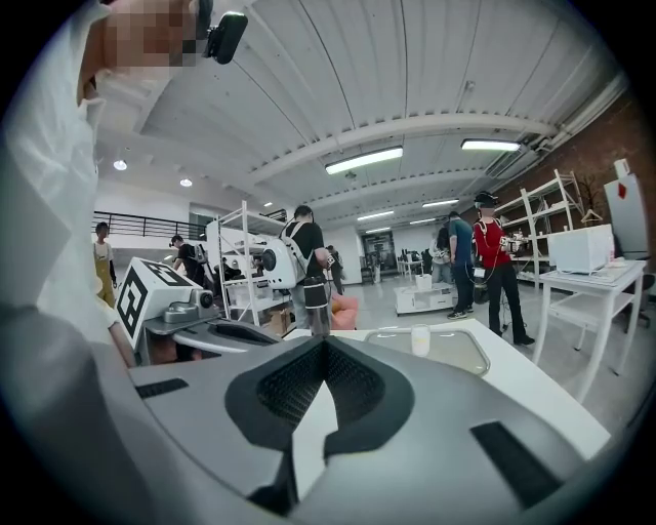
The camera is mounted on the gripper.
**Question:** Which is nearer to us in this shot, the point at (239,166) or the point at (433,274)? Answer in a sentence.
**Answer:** The point at (239,166) is closest.

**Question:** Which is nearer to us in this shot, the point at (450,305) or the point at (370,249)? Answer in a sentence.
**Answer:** The point at (450,305) is closest.

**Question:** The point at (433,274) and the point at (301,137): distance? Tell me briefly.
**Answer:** Just about 3.37m.

